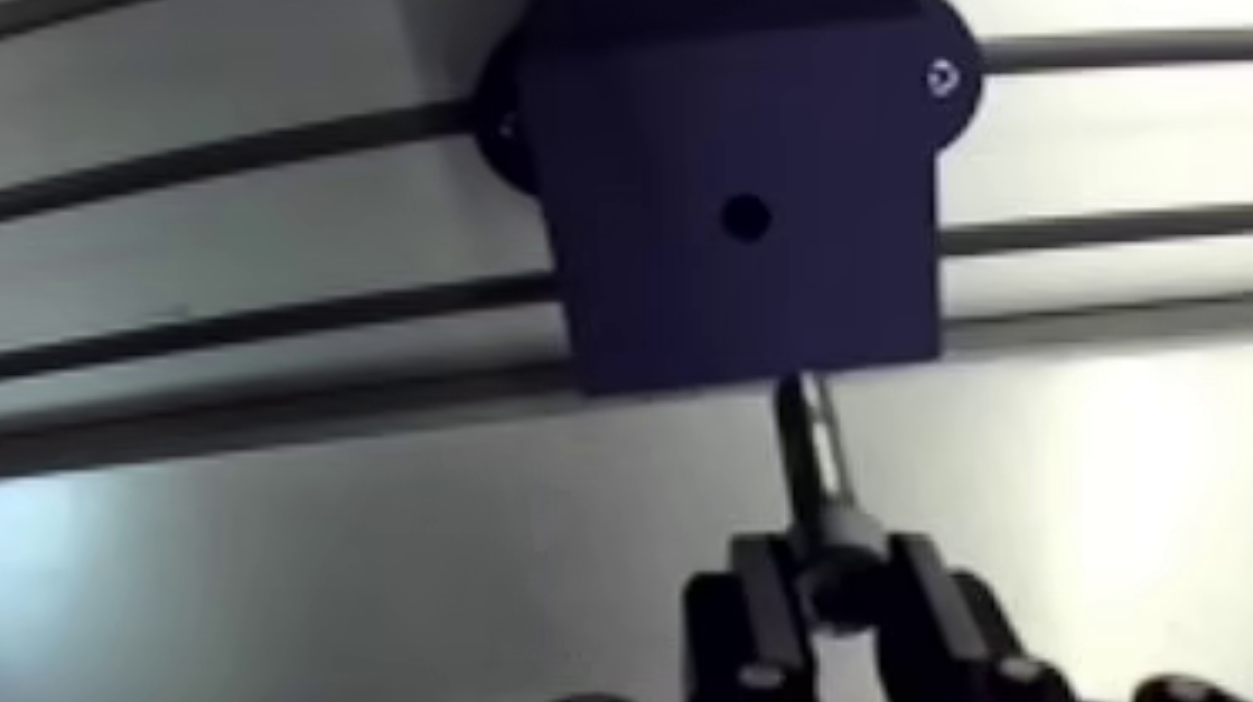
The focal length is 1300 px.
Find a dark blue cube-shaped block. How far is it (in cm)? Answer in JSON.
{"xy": [700, 115], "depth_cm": 22.6}
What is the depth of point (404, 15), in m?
0.284
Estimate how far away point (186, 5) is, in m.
0.282
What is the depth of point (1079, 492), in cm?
35.7
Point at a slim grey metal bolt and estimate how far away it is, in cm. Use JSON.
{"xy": [807, 465], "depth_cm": 18.7}
